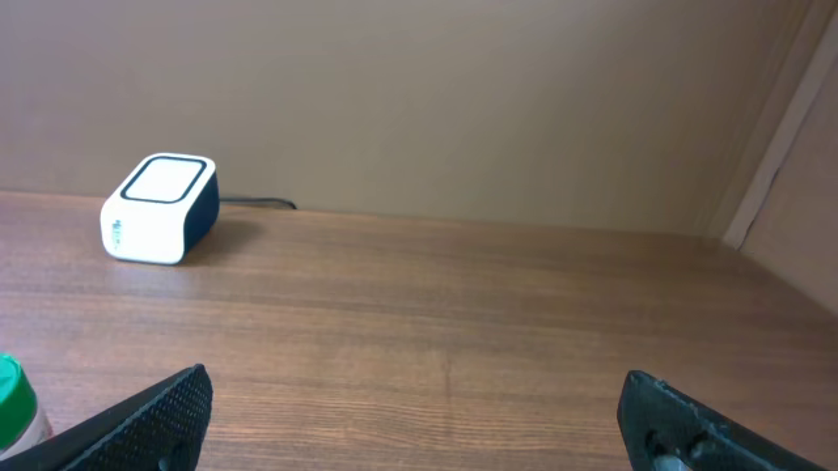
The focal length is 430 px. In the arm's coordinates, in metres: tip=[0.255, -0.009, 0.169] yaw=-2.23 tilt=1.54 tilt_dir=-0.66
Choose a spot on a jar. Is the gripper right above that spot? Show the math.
Jar: at (24, 424)
Where the gripper would land: below the picture
Offset right in the picture ≈ -0.181 m
Offset up in the picture ≈ 0.072 m
Picture right, in the arm's axes = (cos(yaw), sin(yaw)) = (cos(-2.23), sin(-2.23)) = (-0.612, -0.790)
Picture up, in the arm's axes = (-sin(yaw), cos(yaw)) = (0.790, -0.612)
Move = offset right · picture right + offset up · picture up = -0.181 · (-0.612, -0.790) + 0.072 · (0.790, -0.612) = (0.168, 0.099) m
Goal = tip + move = (0.255, -0.009) + (0.168, 0.099) = (0.423, 0.090) m
Length of the move = √(0.168² + 0.099²) = 0.195 m
Lined up (within 0.02 m)? 0.195 ≥ 0.02, so no
